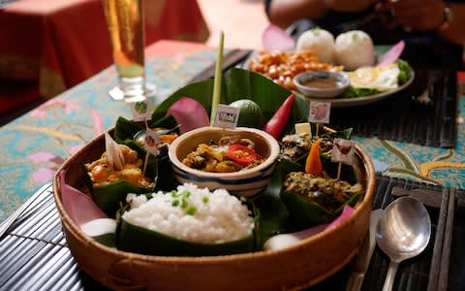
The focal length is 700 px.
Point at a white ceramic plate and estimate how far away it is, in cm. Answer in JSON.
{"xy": [364, 98], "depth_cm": 92.3}
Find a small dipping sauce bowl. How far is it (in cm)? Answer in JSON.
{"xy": [322, 83], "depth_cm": 97.8}
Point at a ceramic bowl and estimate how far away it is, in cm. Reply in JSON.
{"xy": [226, 179], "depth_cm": 65.4}
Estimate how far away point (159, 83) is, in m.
1.11
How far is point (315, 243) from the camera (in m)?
0.58
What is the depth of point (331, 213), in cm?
63.5
